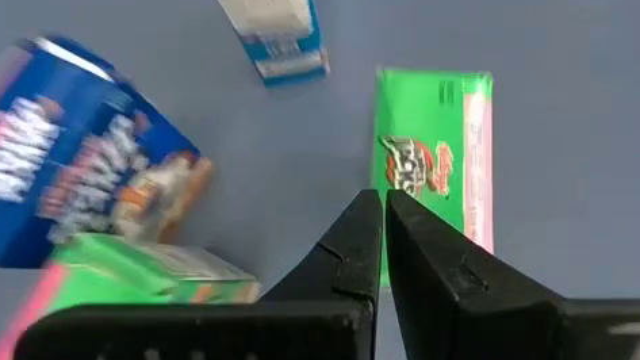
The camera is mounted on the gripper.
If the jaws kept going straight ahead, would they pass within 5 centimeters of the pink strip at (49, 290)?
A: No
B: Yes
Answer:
A
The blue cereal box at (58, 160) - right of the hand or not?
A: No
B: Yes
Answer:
A
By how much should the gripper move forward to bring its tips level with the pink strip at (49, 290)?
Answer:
0.9 centimeters
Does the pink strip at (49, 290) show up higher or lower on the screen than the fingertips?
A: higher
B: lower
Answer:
B
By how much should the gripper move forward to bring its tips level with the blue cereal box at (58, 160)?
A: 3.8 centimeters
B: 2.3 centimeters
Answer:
A
